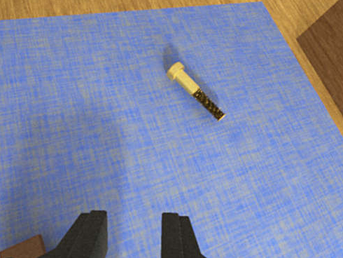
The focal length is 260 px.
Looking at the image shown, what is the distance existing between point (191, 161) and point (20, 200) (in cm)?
18.1

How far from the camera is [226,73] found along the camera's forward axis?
37.1 centimetres

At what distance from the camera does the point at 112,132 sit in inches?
11.41

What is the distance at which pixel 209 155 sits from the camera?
0.316m

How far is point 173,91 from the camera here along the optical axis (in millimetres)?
334

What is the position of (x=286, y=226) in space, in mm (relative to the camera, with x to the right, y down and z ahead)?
(132, 111, 313)

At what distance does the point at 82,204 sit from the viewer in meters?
0.255

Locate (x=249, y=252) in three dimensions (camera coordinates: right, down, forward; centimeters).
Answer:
(8.2, 13.1, 28.9)

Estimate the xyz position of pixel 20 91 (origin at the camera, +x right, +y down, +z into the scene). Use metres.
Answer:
(-0.167, -0.042, 0.274)

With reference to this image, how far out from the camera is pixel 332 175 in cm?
36.0

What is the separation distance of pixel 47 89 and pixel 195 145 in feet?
0.604

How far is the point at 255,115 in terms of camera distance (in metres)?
0.358

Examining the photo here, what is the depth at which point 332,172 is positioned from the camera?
0.362 meters

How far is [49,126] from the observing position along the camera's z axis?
0.271m
